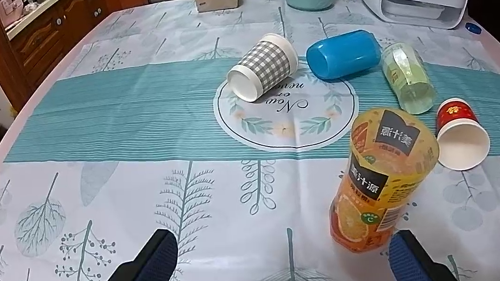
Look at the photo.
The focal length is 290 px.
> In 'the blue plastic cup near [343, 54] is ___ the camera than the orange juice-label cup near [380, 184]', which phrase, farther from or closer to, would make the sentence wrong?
Closer to
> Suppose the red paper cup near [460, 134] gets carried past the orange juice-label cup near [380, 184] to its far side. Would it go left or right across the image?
Left
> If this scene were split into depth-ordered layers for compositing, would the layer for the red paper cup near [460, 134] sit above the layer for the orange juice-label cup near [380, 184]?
No
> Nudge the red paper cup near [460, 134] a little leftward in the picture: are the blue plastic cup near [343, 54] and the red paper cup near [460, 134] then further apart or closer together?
Closer together
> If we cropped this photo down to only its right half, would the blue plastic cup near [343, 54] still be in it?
Yes
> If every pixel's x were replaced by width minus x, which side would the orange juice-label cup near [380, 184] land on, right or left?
Left
